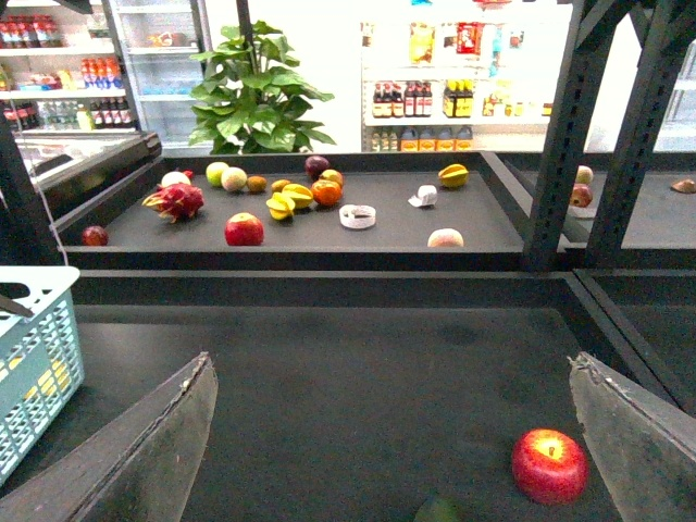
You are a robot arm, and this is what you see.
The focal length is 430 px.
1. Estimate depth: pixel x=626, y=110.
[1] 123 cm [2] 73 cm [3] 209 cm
[2]
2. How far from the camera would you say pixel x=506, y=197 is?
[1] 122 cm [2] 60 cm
[1]
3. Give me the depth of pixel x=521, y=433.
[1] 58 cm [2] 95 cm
[1]
